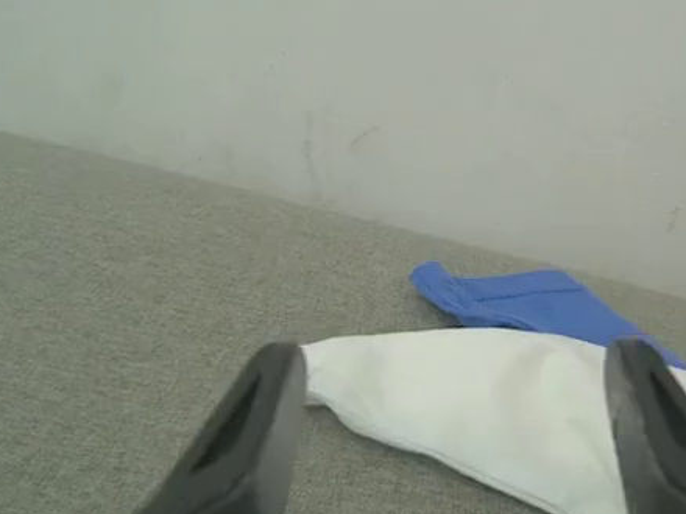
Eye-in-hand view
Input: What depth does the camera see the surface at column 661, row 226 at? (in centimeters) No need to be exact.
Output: 52 centimeters
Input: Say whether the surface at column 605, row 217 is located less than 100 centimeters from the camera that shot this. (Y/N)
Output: Y
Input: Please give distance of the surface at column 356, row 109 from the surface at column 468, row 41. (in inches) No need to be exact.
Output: 4 inches
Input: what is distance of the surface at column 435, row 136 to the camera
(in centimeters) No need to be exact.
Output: 53 centimeters
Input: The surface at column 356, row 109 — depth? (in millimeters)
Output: 540 millimeters
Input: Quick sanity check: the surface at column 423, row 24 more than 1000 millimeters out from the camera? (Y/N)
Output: N
